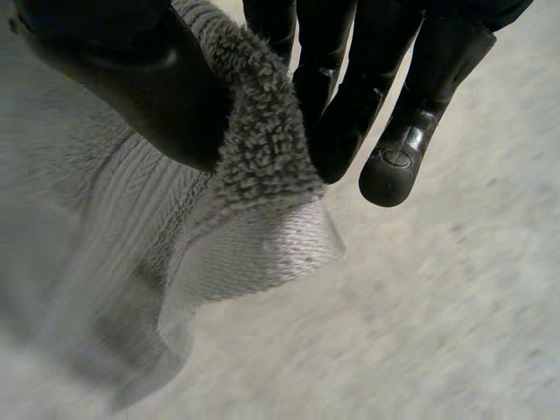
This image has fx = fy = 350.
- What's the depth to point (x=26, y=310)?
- It's about 48.8 centimeters away.
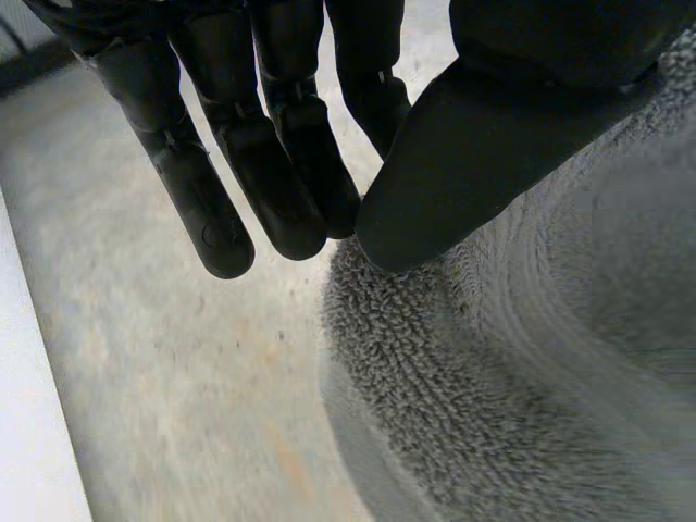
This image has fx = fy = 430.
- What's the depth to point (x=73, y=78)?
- It's about 108.2 centimeters away.
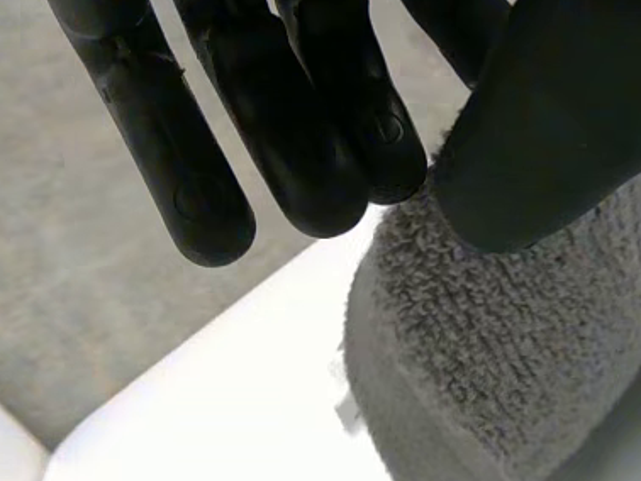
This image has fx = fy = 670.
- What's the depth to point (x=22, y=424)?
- It's about 72.1 centimeters away.
